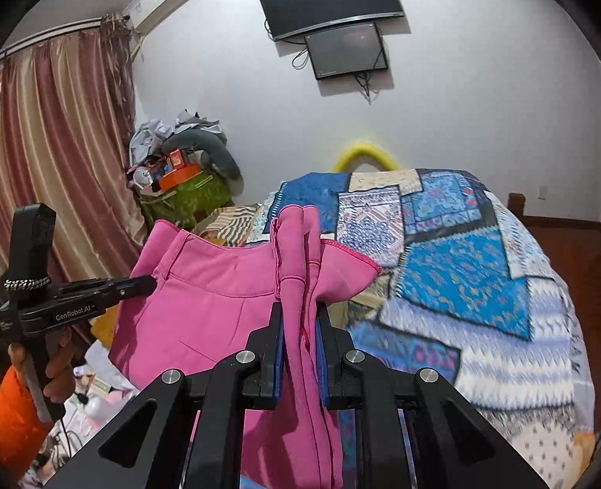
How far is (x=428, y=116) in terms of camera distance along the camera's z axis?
1061mm

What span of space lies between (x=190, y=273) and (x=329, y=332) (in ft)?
0.519

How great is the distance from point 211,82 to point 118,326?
5.639ft

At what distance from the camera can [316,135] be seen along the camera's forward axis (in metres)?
1.362

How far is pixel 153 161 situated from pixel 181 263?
1.829 meters

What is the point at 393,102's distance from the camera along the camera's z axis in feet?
3.573

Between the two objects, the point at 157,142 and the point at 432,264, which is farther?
the point at 157,142

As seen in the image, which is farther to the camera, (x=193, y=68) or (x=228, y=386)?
(x=193, y=68)

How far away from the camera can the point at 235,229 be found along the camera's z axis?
0.946m

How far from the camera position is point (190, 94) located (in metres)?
1.401

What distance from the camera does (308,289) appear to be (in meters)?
0.125

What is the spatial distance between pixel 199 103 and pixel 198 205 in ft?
2.583

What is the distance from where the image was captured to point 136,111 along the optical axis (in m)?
1.517

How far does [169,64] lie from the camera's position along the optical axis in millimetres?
1265

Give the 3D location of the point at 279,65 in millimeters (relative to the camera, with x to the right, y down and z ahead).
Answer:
(-121, -1075, 1147)

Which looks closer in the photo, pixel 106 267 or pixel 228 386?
pixel 228 386

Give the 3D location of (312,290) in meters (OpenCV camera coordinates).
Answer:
(0.006, 0.024, 0.124)
